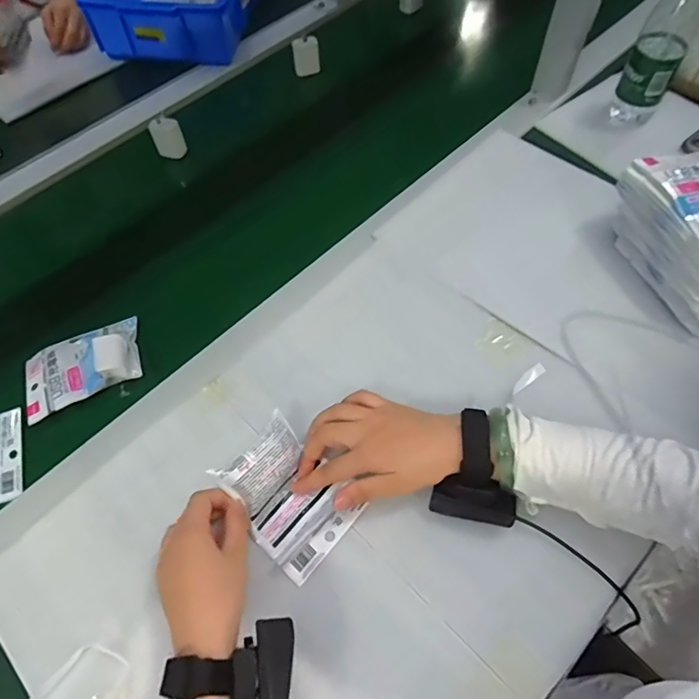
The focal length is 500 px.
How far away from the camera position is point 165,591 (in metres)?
0.390

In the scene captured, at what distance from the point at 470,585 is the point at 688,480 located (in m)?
0.186

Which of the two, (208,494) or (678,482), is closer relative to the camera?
(678,482)

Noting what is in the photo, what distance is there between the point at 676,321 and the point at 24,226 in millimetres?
866

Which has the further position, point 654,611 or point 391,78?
point 391,78

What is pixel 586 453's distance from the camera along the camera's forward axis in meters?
0.408

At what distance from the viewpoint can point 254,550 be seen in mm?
450

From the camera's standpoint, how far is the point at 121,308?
795mm

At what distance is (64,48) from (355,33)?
1.700ft

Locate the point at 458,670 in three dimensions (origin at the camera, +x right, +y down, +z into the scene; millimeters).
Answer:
(86, 255, 409)

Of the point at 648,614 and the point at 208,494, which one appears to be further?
the point at 648,614

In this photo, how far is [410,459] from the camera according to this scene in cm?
44.4

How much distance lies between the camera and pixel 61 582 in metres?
0.445

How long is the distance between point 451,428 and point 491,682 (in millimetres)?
198

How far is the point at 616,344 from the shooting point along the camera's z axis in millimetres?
538

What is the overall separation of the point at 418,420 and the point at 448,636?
0.577ft

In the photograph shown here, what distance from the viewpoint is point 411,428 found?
45.7cm

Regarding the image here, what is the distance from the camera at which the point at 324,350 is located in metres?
0.564

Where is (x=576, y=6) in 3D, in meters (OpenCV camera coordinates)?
(0.297, -0.451, 0.666)

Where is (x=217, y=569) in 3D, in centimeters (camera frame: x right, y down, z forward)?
(-10.1, 16.8, 38.3)

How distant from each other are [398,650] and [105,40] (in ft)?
3.185

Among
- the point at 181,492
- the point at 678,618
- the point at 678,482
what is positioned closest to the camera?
the point at 678,482

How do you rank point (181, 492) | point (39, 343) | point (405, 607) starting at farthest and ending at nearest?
point (39, 343) → point (181, 492) → point (405, 607)
